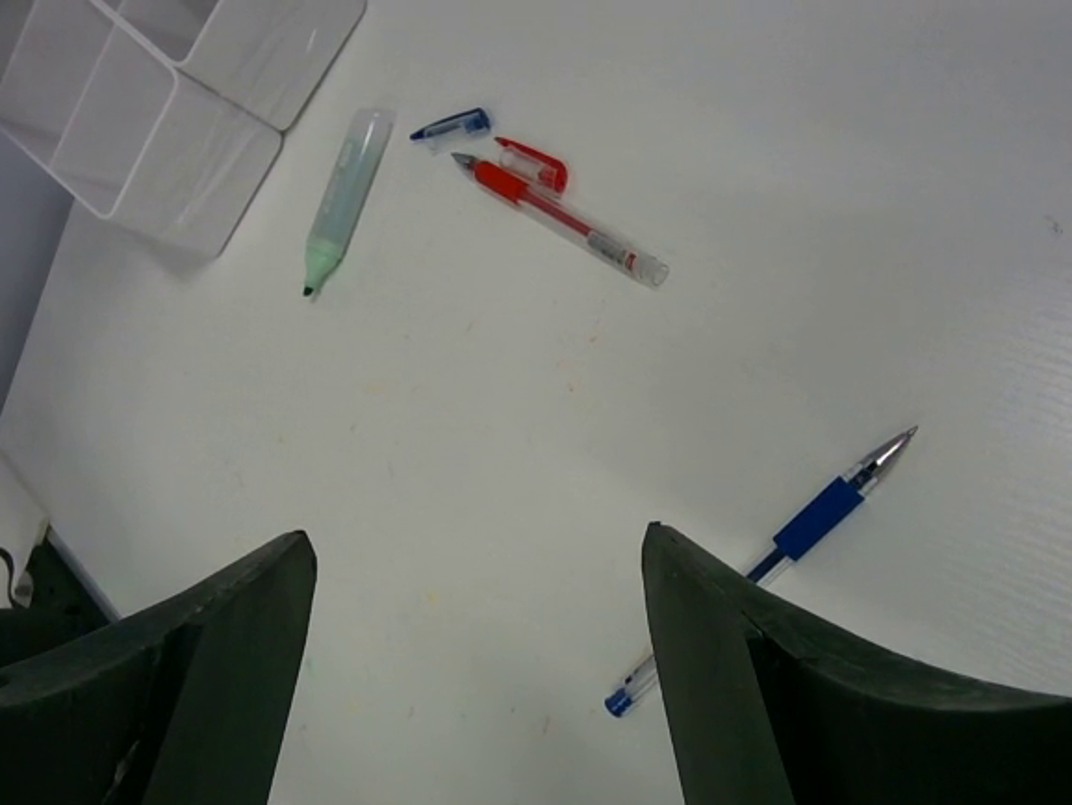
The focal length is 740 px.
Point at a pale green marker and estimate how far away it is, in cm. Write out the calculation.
Position in the image: (364, 143)
Edges: (308, 293), (377, 111)
Apparent span = √((377 − 308)² + (293 − 111)²) = 195 px
Real span ≈ 10.1 cm
Distance from the camera = focal length × real span / apparent span = 740 × 10.1 / 195 = 38.3 cm
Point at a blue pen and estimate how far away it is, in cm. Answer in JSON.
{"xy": [846, 490], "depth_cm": 22.5}
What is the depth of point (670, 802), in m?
0.246
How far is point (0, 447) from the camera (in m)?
0.625
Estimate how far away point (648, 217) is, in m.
0.286
